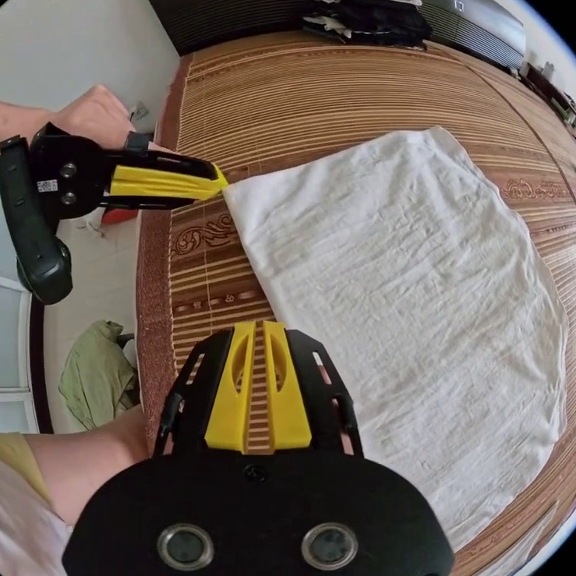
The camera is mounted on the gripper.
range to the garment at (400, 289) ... 227 mm
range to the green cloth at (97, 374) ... 438 mm
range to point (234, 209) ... 262 mm
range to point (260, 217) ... 259 mm
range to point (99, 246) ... 967 mm
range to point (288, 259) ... 246 mm
